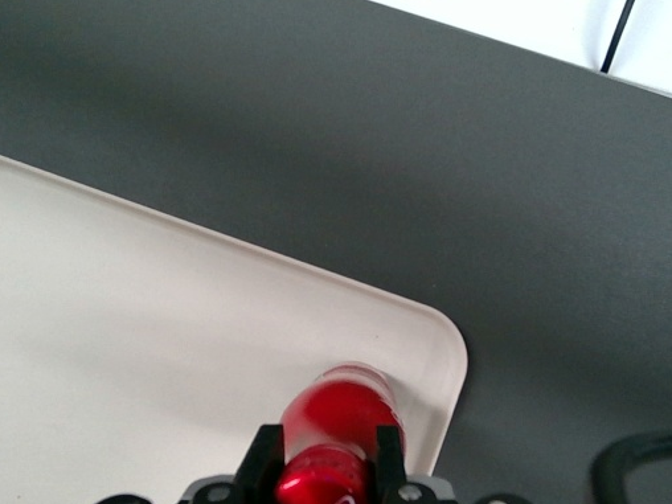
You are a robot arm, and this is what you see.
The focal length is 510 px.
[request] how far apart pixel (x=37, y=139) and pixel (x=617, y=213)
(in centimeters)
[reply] 39.3 centimeters.
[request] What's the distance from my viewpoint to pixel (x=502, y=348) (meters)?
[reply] 0.315 meters.
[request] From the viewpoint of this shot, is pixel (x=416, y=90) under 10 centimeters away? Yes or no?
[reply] No.
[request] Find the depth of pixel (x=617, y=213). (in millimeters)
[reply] 319 millimeters.
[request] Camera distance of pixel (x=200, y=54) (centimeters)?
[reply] 36.0 centimeters.
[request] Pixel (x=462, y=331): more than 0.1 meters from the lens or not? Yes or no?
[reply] Yes.
